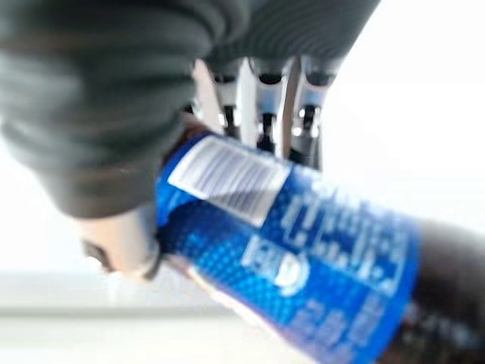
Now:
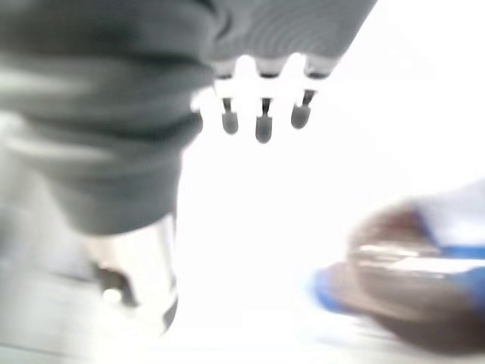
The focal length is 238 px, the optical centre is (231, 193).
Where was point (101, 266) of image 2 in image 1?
on the gripper
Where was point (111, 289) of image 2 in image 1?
on the gripper
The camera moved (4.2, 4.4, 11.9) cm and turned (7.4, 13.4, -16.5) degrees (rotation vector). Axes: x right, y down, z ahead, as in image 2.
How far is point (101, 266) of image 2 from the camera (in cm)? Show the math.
Match in image 1: it moves with the camera, so can't triangulate
Estimated depth ≈ 8.2 cm
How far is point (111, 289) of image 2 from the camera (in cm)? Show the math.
Match in image 1: it moves with the camera, so can't triangulate
Estimated depth ≈ 8.9 cm
